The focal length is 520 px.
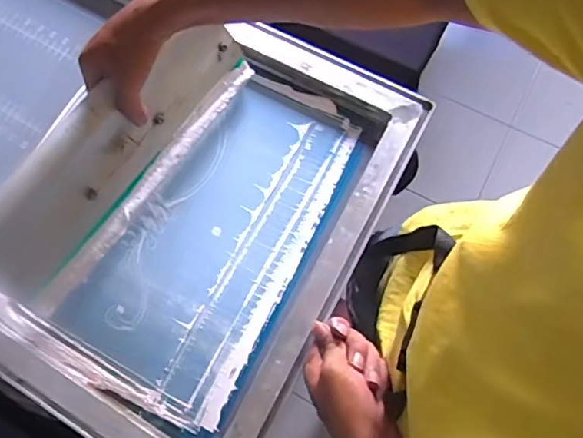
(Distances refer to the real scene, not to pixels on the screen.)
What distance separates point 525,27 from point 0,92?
0.550 m

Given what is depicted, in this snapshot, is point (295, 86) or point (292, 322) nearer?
point (292, 322)

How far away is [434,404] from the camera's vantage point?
37.4cm

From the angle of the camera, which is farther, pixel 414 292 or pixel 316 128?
pixel 316 128

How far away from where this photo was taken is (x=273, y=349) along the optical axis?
1.701 feet

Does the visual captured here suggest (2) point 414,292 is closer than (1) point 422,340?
No

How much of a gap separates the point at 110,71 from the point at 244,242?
8.86 inches

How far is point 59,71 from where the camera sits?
59.0 centimetres

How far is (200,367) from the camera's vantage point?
531mm

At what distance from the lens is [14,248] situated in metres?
0.451

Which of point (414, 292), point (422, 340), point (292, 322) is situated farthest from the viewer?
point (292, 322)

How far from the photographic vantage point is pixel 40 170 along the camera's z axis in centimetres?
44.6

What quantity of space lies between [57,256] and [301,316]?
243 mm

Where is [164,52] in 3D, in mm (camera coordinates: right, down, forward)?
(-123, -160, 477)

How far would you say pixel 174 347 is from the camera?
53.4cm

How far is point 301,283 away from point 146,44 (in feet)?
0.910

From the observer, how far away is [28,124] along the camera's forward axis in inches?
22.46

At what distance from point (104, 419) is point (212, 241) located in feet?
0.652

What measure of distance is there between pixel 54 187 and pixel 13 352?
0.173 meters

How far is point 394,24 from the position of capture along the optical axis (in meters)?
0.411

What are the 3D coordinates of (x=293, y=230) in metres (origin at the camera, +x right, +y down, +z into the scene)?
(-0.001, 0.011, 0.567)

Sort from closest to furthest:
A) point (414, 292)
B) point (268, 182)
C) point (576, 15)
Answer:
point (576, 15), point (414, 292), point (268, 182)

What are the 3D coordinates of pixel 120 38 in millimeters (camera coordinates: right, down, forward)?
(-149, -157, 425)
